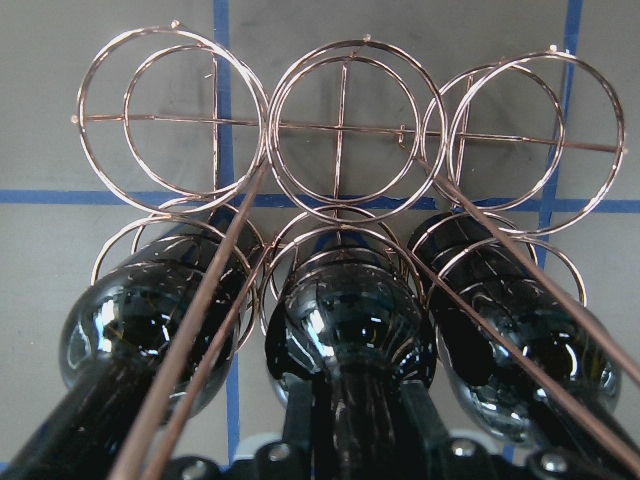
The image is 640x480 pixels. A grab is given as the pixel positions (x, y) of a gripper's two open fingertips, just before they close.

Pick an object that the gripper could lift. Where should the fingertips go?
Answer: [[89, 49], [131, 76]]

